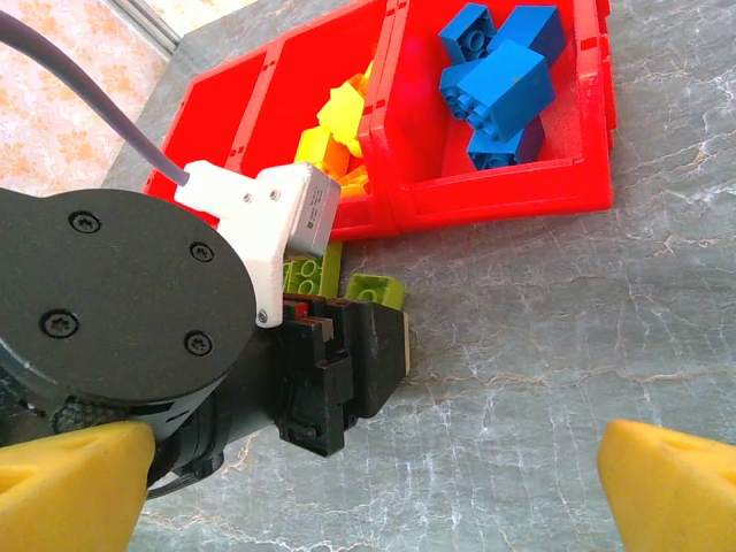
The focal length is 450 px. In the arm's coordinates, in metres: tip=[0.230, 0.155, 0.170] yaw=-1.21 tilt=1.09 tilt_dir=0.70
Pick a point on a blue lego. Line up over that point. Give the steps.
Blue lego: pixel (468, 33)
Going straight down, the gripper lands at: (554, 493)
Offset right in the picture: about 0.011 m (as if seen from straight overhead; perspective puts the point's pixel left of the landing spot)
Offset up in the picture: about 0.279 m
Picture right, in the arm's axes = (cos(yaw), sin(yaw)) = (cos(-1.21), sin(-1.21)) = (0.353, -0.936)
Picture up, in the arm's axes = (-sin(yaw), cos(yaw)) = (0.936, 0.353)
Move = offset right * picture right + offset up * picture up = 0.011 * (0.353, -0.936) + 0.279 * (0.936, 0.353) = (0.265, 0.088) m
Target = tip + move = (0.230, 0.155) + (0.265, 0.088) = (0.495, 0.243) m
Distance to move = sqrt(0.265^2 + 0.088^2) = 0.279 m
Lined up already (within 0.02 m)? 0.279 >= 0.02, so no
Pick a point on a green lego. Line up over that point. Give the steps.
Green lego: pixel (384, 290)
Going straight down, the gripper lands at: (554, 493)
Offset right in the picture: about -0.078 m
Offset up in the picture: about 0.121 m
Picture right, in the arm's axes = (cos(yaw), sin(yaw)) = (cos(-1.21), sin(-1.21)) = (0.353, -0.936)
Picture up, in the arm's axes = (-sin(yaw), cos(yaw)) = (0.936, 0.353)
Move = offset right * picture right + offset up * picture up = -0.078 * (0.353, -0.936) + 0.121 * (0.936, 0.353) = (0.086, 0.116) m
Target = tip + move = (0.230, 0.155) + (0.086, 0.116) = (0.316, 0.271) m
Distance to move = sqrt(0.086^2 + 0.116^2) = 0.144 m
Lined up already (within 0.02 m)? 0.144 >= 0.02, so no
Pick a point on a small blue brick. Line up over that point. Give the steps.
Small blue brick: pixel (507, 91)
Going straight down, the gripper lands at: (554, 493)
Offset right in the picture: about 0.029 m (as if seen from straight overhead; perspective puts the point's pixel left of the landing spot)
Offset up in the picture: about 0.189 m
Picture right, in the arm's axes = (cos(yaw), sin(yaw)) = (cos(-1.21), sin(-1.21)) = (0.353, -0.936)
Picture up, in the arm's axes = (-sin(yaw), cos(yaw)) = (0.936, 0.353)
Move = offset right * picture right + offset up * picture up = 0.029 * (0.353, -0.936) + 0.189 * (0.936, 0.353) = (0.187, 0.040) m
Target = tip + move = (0.230, 0.155) + (0.187, 0.040) = (0.417, 0.195) m
Distance to move = sqrt(0.187^2 + 0.040^2) = 0.191 m
Lined up already (within 0.02 m)? 0.191 >= 0.02, so no
